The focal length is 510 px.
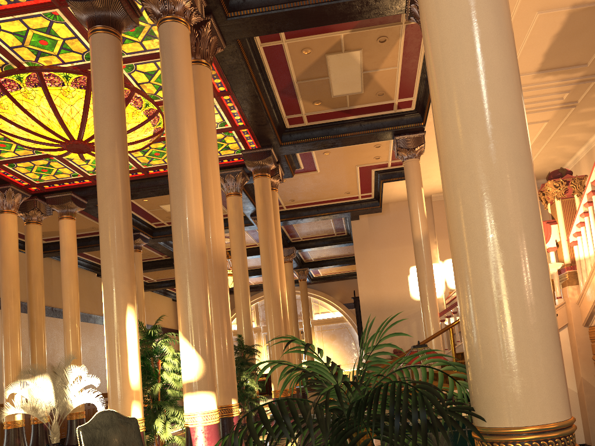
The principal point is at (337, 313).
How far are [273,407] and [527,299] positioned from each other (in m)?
0.97

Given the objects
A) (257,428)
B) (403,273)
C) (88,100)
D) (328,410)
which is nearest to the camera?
(328,410)

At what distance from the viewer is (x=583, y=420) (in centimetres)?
589

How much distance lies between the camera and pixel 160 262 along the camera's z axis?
19638mm

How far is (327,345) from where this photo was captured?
27157 mm

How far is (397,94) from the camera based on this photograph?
31.2ft

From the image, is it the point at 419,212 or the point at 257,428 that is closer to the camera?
the point at 257,428

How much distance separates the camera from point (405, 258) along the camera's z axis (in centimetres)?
1614

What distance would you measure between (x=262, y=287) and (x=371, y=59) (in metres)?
19.4

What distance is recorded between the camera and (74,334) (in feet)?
37.2

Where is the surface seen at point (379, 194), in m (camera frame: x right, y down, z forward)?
(1.18, -3.43, 14.66)

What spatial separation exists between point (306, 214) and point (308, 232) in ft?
8.77

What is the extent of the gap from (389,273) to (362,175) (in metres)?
3.75

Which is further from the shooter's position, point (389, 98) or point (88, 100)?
point (389, 98)

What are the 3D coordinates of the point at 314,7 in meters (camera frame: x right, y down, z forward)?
(-0.36, -3.98, 6.59)

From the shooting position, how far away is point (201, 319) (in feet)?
17.7

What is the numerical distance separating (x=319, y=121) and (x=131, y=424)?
7860mm

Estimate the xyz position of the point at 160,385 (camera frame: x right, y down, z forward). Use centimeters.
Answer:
(-214, 88, 614)

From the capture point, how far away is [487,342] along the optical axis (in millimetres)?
1809

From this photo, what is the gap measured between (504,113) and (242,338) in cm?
962

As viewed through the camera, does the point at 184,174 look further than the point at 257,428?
Yes

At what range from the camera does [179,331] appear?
542cm

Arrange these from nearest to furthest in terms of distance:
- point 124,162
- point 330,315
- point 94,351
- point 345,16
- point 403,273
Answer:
point 124,162 → point 345,16 → point 403,273 → point 94,351 → point 330,315
